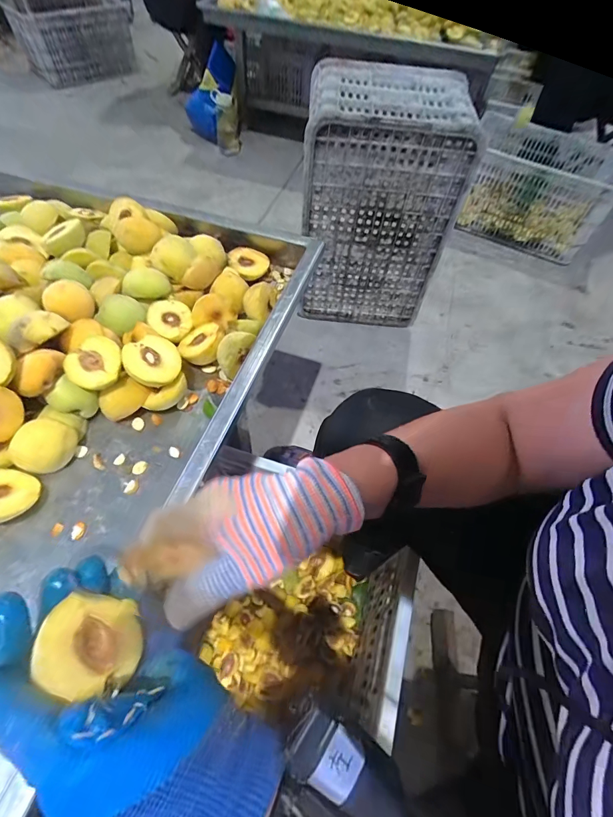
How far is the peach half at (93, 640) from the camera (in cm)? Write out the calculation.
Edge pixels: (32, 646), (144, 646)
Physical size ≈ 6.5 cm
Size in the image = 144 - 32 = 112 px
Focal length ≈ 370 px
Distance = focal length * physical size / size in the image = 370 * 6.5 / 112 = 21.5 cm
